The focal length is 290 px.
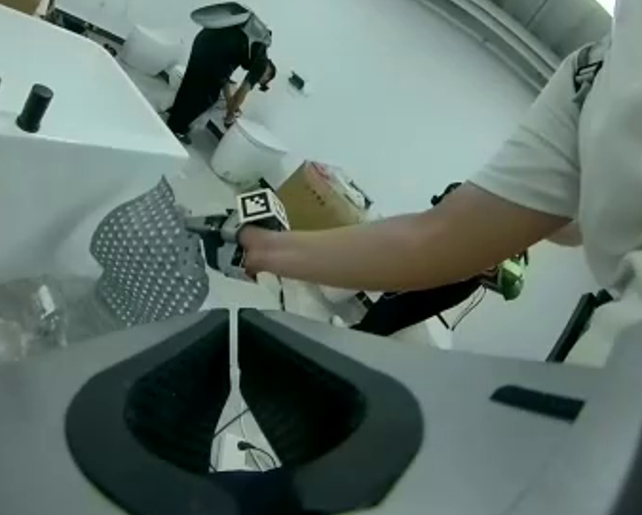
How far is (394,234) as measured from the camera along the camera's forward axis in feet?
1.426

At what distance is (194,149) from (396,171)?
1843 mm

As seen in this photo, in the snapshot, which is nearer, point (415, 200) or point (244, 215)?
point (244, 215)

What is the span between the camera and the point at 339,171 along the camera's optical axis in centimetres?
257.0

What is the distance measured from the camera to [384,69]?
2.370m

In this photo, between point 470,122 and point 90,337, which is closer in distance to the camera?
point 90,337

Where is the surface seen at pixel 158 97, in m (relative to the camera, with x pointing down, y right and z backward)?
(-1.558, -1.570, -2.223)

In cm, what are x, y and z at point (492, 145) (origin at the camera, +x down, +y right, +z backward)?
(-89.7, 159.2, -242.6)

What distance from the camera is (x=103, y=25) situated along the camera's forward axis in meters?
1.922

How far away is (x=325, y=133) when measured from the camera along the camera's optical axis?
263.1 cm

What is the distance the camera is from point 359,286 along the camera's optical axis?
47.3cm

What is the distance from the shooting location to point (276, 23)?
7.751ft

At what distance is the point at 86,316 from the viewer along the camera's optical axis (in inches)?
29.33

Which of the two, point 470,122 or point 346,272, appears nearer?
point 346,272

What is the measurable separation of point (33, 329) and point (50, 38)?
3.102 ft

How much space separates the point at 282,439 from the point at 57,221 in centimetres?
77.8

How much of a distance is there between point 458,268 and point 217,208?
1.768 m

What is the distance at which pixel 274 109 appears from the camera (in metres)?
2.634

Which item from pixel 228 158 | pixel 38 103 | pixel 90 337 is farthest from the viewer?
pixel 228 158

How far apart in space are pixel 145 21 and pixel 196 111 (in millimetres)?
2045

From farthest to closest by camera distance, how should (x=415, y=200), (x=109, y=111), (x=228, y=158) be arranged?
1. (x=415, y=200)
2. (x=228, y=158)
3. (x=109, y=111)

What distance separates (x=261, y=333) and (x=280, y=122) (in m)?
2.930

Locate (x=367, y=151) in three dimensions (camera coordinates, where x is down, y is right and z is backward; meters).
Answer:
(-0.963, 0.466, -2.620)
